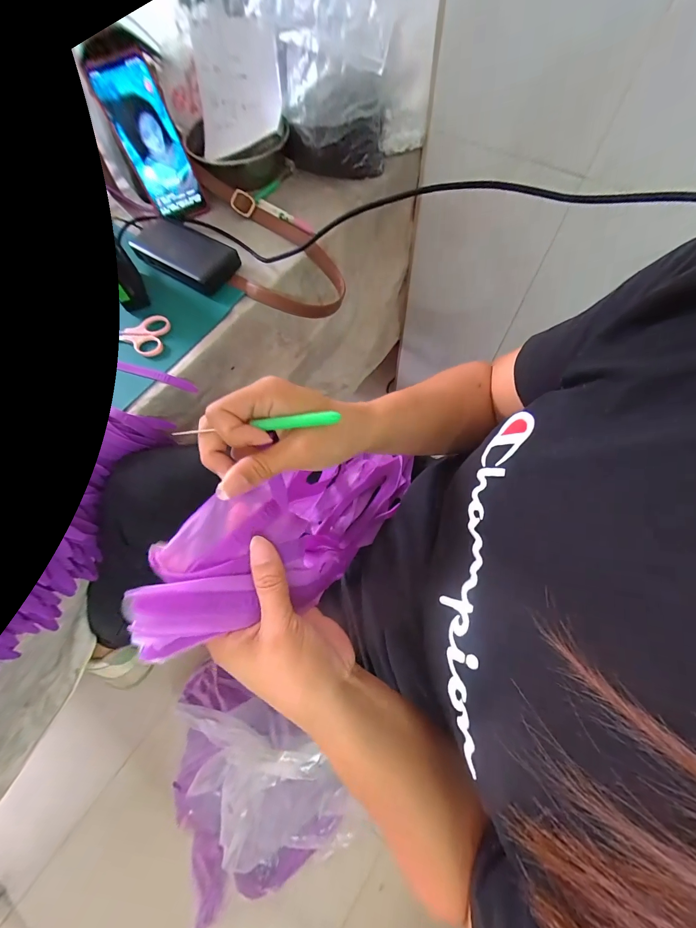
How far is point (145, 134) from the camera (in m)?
0.445
